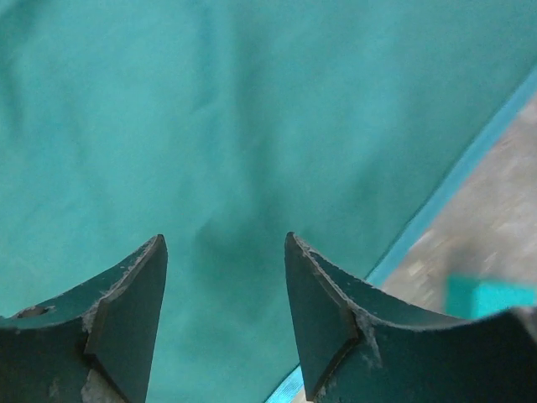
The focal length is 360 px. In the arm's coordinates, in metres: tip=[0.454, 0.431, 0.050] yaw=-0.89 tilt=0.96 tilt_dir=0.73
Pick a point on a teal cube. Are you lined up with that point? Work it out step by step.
Teal cube: pixel (478, 297)
Where the gripper would land, going straight down: (228, 241)
Error right in the picture ≈ 0.105 m
Error up in the picture ≈ -0.023 m
Picture right, in the arm's axes = (cos(yaw), sin(yaw)) = (cos(-0.89), sin(-0.89)) = (0.629, -0.777)
Picture up, in the arm's axes = (-sin(yaw), cos(yaw)) = (0.777, 0.629)
Move = error right · picture right + error up · picture up = 0.105 · (0.629, -0.777) + (-0.023) · (0.777, 0.629) = (0.048, -0.096) m
Target = tip + move = (0.454, 0.431) + (0.048, -0.096) = (0.502, 0.335) m
Distance to move = √(0.048² + (-0.096)²) = 0.107 m
Lined up (within 0.02 m)? 0.107 ≥ 0.02, so no
